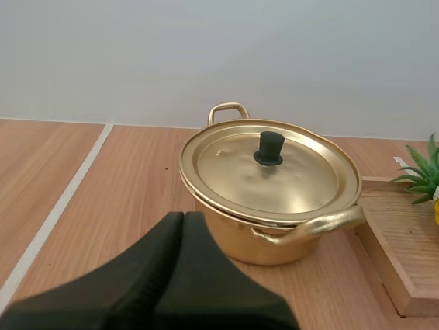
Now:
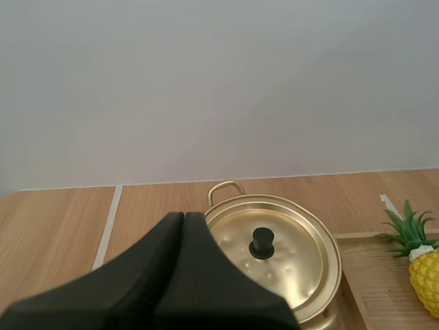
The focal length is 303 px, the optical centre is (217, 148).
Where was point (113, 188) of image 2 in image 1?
[103, 125]
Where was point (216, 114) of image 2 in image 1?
[225, 45]
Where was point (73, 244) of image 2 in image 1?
[49, 165]
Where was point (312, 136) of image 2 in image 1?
[324, 85]
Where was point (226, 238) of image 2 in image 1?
[227, 150]
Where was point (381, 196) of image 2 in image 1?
[396, 158]
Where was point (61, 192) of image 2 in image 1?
[45, 124]
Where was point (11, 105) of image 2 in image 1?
[2, 7]
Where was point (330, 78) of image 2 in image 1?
[350, 14]
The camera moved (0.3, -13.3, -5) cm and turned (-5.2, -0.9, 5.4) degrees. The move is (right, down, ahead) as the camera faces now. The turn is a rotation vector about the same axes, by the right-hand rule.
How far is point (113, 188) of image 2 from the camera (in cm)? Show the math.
Match in image 1: (103, 125)
Lens distortion: small
Corrected for the turn = (103, 125) rotated by (5.2, 0.9, -5.4) degrees = (104, 108)
Shift in y = 108 − 188 = -80 px
Pixels from centre = 108 − 148 = -40 px
Depth = (focal length × move down − pixels from centre × move ahead) ÷ shift = (303 × (-13.3) − (-40) × (-5)) ÷ (-80) = (-4029.9 − 200) ÷ (-80) = -4229.9 ÷ (-80) = 52.9 cm
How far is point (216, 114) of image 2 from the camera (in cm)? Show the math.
Match in image 1: (225, 45)
Lens distortion: small
Corrected for the turn = (225, 45) rotated by (5.2, 0.9, -5.4) degrees = (219, 13)
Shift in y = 13 − 114 = -101 px
Pixels from centre = 13 − 148 = -135 px
Depth = (focal length × move down − pixels from centre × move ahead) ÷ shift = (303 × (-13.3) − (-135) × (-5)) ÷ (-101) = (-4029.9 − 675) ÷ (-101) = -4704.9 ÷ (-101) = 46.6 cm
